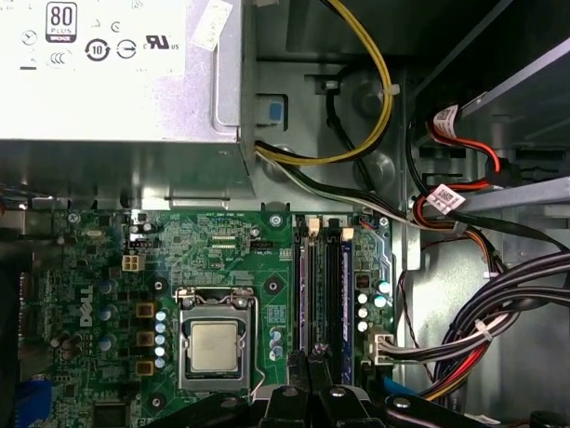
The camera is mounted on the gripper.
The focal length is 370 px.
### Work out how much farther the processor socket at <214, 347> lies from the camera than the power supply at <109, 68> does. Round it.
5 inches

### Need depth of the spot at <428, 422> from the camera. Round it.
4 inches

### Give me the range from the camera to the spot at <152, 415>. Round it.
9 inches

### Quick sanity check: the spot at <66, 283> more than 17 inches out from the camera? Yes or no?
no

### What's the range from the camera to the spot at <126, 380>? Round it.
9 inches

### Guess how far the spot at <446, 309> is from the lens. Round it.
10 inches

